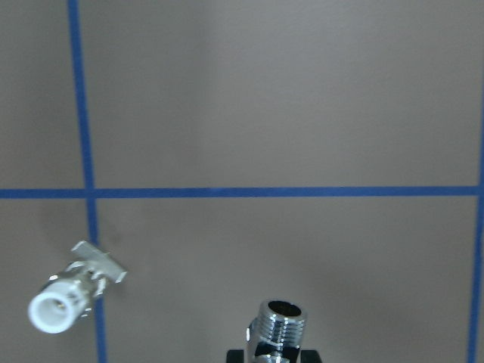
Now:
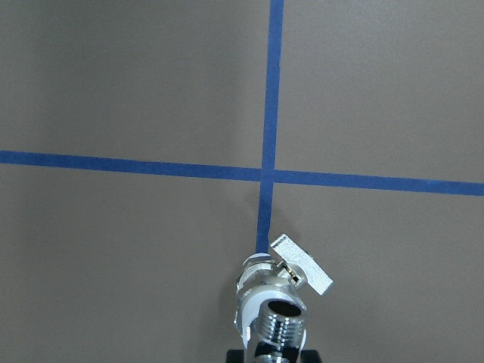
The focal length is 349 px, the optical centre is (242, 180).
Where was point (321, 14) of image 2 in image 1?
[115, 66]
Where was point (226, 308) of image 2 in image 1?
hidden
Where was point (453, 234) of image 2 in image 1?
[239, 227]
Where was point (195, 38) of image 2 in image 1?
[20, 91]
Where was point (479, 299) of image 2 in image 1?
[265, 276]
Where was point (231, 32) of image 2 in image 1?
[47, 85]
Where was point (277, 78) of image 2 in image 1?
[88, 117]
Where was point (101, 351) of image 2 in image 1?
out of view
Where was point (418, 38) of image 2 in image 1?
[193, 79]
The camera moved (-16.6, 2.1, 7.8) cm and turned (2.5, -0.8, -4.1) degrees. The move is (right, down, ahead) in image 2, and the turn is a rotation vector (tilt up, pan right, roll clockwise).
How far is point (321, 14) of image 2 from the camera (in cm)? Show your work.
In image 1: (115, 66)
Lens distortion: small
Corrected for the turn = (115, 66) rotated by (-2.5, 0.8, 4.1) degrees = (130, 75)
Parallax in x = 130 - 321 = -191 px
Pixels from centre = 130 - 242 = -112 px
Depth = (focal length * move right - pixels from centre * move ahead) / parallax = (349 * (-16.6) - (-112) * 7.8) / (-191) = (-5793.4 - (-873.6)) / (-191) = -4919.8 / (-191) = 25.8 cm
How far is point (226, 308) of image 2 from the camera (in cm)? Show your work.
In image 1: hidden, so can't triangulate
Depth: about 27.9 cm
